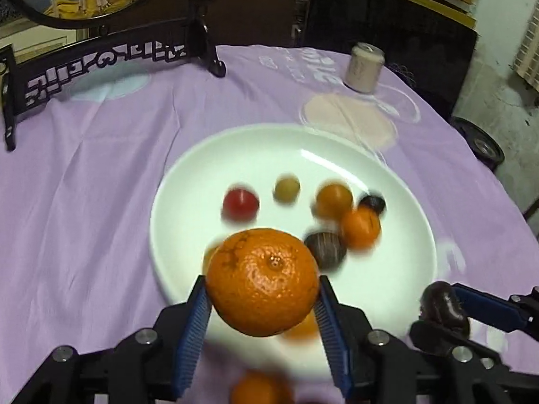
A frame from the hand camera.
[request] Using pixel coordinates with the origin at the top-left corner, does the red tomato at column 241, row 203 have a larger x value than the dark cherry at column 440, row 307?
[reply] no
[request] Listing the can at column 367, row 58 and the red tomato at column 241, row 203 by position from left to right, someone accidentally reversed the order. Which ended up last, the red tomato at column 241, row 203 or the can at column 367, row 58?
[reply] the red tomato
[request] Claim one: the can at column 367, row 58 is bigger than the dark cherry at column 440, row 307. Claim two: the dark cherry at column 440, row 307 is bigger than the can at column 367, row 58. Which claim is false, claim two or claim one?
[reply] claim two
[request] Suppose a camera move to centre the white plate at column 385, row 282 is too large. Which side of centre will the white plate at column 385, row 282 end up on, right or left?
[reply] left
[request] If the camera faces along -z, as in OpenGL, which would have the larger z coordinate, the red tomato at column 241, row 203 or the can at column 367, row 58?
[reply] the red tomato
